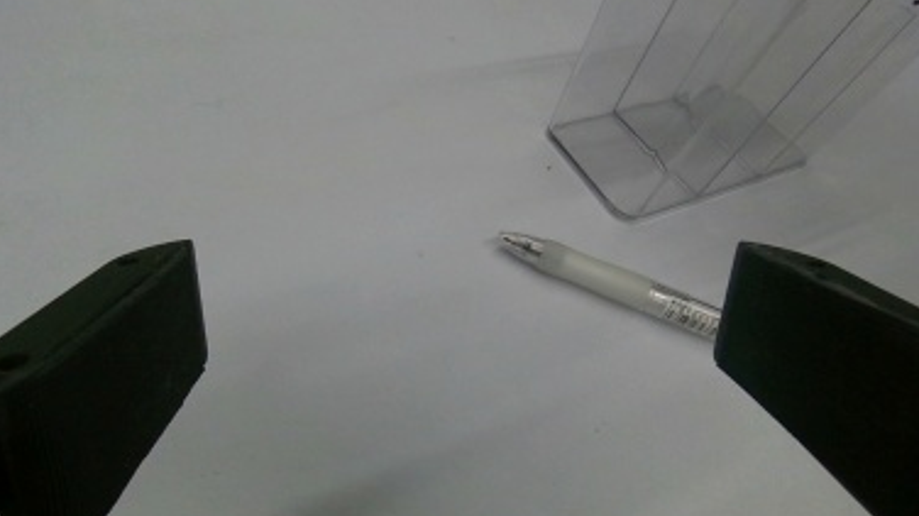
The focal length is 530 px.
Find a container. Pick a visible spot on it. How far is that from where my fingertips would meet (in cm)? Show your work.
Where the fingertips would meet: pixel (470, 289), depth ≈ 11.4 cm
Container: pixel (700, 96), depth ≈ 17.0 cm
Ahead = object depth − fingertip depth = 17.0 − 11.4 = 5.6 cm
Right of the fingertips ≈ 7.9 cm
Down from the fingertips ≈ -5.8 cm
Straight-line distance = √(ahead² + right² + down²) = √(5.6² + 7.9² + (-5.8)²) = 11.3 cm
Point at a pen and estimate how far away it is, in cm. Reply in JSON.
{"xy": [609, 287], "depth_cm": 18.7}
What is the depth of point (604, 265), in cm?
19.0
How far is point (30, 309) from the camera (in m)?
0.151
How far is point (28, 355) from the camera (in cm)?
6.0
